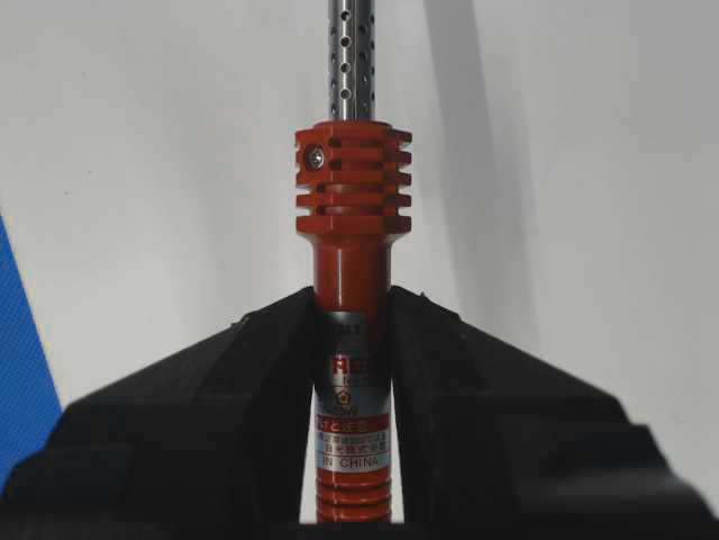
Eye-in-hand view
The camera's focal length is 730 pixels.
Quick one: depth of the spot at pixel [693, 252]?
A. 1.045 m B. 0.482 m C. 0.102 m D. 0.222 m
D
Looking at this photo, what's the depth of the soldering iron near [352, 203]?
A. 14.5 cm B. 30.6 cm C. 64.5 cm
A
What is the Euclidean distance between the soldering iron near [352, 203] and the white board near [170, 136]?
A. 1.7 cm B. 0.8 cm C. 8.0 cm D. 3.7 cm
C
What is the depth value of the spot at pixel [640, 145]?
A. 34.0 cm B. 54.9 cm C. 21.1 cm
C
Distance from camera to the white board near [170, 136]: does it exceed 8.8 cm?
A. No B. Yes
B
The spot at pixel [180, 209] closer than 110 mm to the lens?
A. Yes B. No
B
